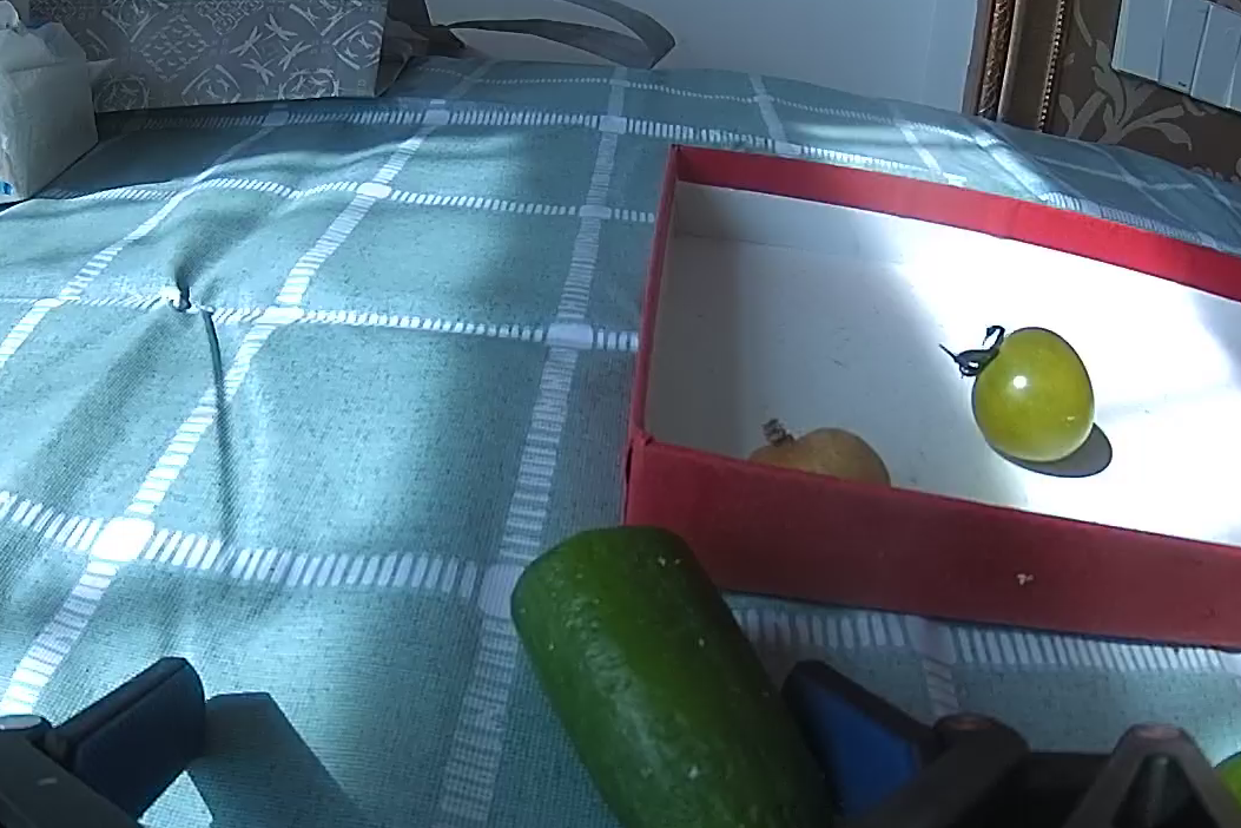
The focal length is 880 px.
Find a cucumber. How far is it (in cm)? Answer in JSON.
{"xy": [684, 734], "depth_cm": 11.7}
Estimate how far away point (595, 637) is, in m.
0.132
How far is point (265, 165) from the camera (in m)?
0.378
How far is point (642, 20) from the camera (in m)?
0.523
